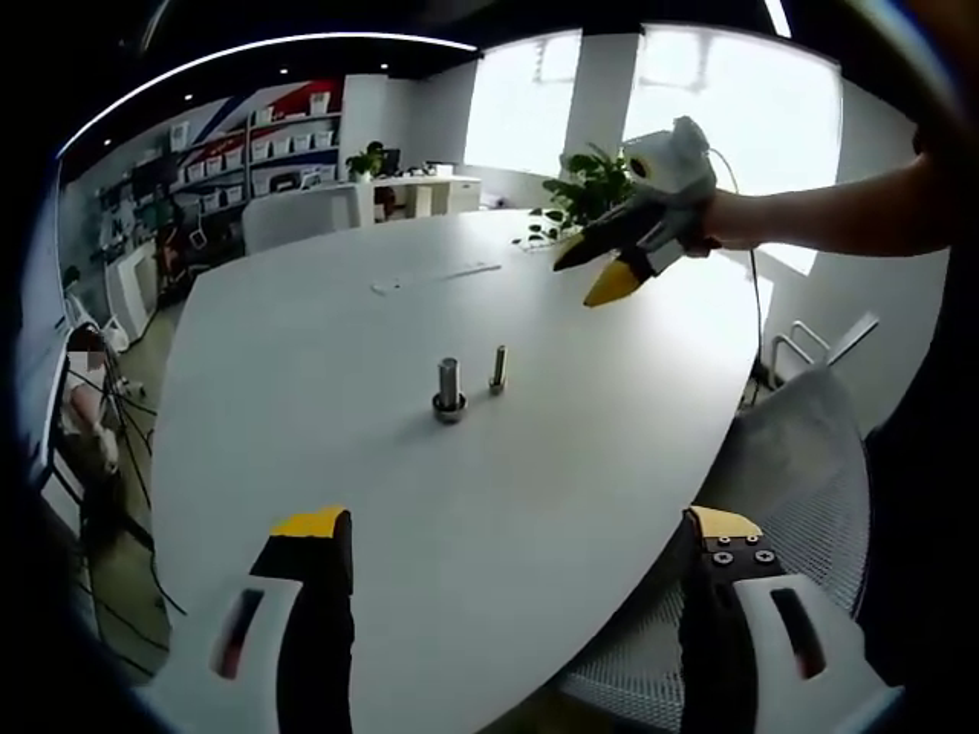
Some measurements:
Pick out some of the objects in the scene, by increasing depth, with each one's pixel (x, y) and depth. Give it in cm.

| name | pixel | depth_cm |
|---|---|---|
| silver metal bolt | [448, 367] | 30.3 |
| white desk | [508, 456] | 31.1 |
| silver metal bolt | [497, 379] | 37.5 |
| green potted plant | [595, 182] | 84.1 |
| green potted plant | [364, 165] | 241.0 |
| white storage bin | [282, 146] | 266.4 |
| white storage bin | [302, 142] | 284.4 |
| white storage bin | [321, 139] | 300.6 |

